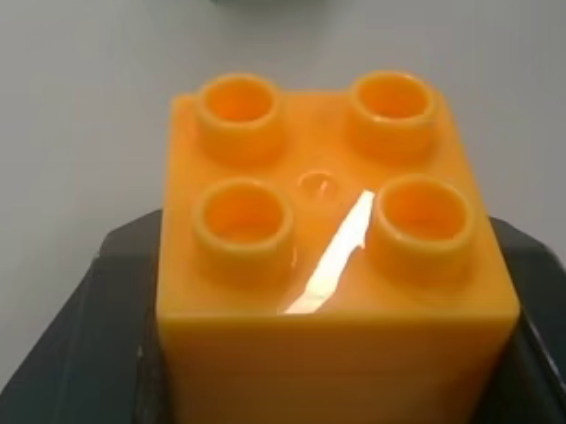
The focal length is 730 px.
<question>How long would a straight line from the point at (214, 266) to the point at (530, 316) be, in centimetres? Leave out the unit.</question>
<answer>2.9</answer>
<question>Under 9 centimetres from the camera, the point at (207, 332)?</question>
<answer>yes</answer>
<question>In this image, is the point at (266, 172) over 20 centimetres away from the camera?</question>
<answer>no</answer>
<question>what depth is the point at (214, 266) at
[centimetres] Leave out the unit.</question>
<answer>6.6</answer>
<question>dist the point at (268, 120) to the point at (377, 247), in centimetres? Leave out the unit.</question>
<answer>1.8</answer>
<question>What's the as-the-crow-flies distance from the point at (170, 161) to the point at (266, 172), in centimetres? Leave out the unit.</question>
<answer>1.1</answer>
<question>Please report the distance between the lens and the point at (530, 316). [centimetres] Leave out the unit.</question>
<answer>6.9</answer>
